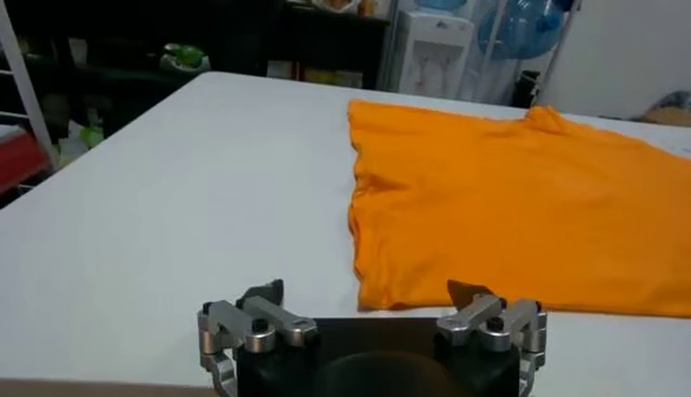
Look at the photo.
the surface at (313,309) observed depth - 222 mm
nearest to cam (the surface at (323,281)|the surface at (112,200)) - the surface at (323,281)
true distance the surface at (241,224) to the surface at (112,200) - 112 mm
measured depth of the surface at (241,224) - 286 mm
more distant of the surface at (179,234) / the surface at (356,96) - the surface at (356,96)
the surface at (323,281) ↔ the surface at (313,309) distance - 25 mm
